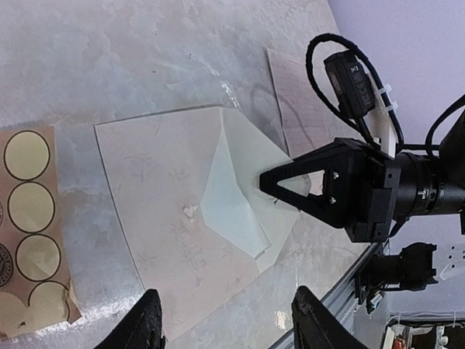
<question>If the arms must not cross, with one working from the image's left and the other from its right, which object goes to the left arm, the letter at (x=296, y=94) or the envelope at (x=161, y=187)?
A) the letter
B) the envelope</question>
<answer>B</answer>
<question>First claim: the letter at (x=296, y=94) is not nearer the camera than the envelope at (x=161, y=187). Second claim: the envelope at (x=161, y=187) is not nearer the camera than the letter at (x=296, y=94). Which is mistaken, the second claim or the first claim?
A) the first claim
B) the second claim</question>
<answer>B</answer>
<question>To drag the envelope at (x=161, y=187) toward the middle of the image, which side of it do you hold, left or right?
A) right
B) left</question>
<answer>A</answer>
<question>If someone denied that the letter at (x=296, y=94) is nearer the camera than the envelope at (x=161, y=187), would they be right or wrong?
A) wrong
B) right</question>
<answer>B</answer>
